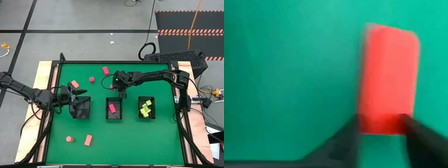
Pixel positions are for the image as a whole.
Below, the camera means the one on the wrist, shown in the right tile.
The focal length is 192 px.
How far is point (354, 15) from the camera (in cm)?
11.5
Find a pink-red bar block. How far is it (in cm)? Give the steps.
Location: (388, 78)
Edge pixels: (381, 134), (394, 28)
Size in the image = √((394 − 381)² + (134 − 28)²) = 107 px
Physical size ≈ 5.8 cm
Distance from the camera = focal length × physical size ÷ size in the image = 192 × 5.8 ÷ 107 = 10.4 cm
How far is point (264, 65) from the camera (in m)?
0.105
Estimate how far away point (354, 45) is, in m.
0.114
